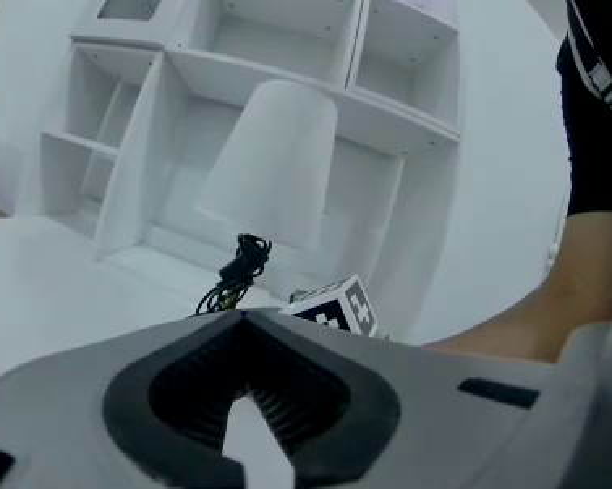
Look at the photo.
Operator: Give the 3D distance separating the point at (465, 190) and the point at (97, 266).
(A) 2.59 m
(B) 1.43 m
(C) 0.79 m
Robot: (C)
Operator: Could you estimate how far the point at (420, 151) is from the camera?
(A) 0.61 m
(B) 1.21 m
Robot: (A)
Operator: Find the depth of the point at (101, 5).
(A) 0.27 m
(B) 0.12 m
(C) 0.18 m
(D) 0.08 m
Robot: (A)
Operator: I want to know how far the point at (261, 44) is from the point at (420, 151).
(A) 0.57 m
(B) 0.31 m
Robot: (A)
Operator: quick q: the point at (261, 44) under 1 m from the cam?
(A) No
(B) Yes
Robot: (B)
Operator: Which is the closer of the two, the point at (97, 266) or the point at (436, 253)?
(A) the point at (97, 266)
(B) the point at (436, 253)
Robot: (A)
